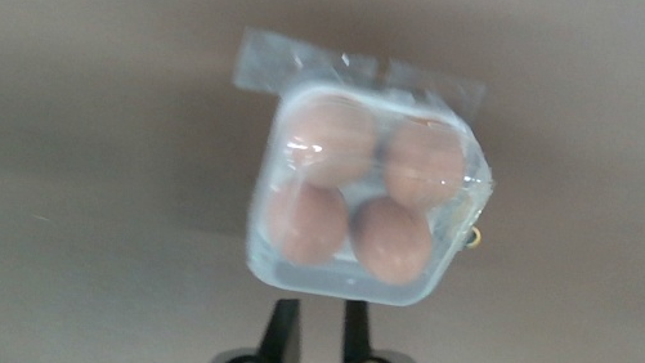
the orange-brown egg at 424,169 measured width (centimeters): 3.7
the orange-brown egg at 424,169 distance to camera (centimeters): 22.4
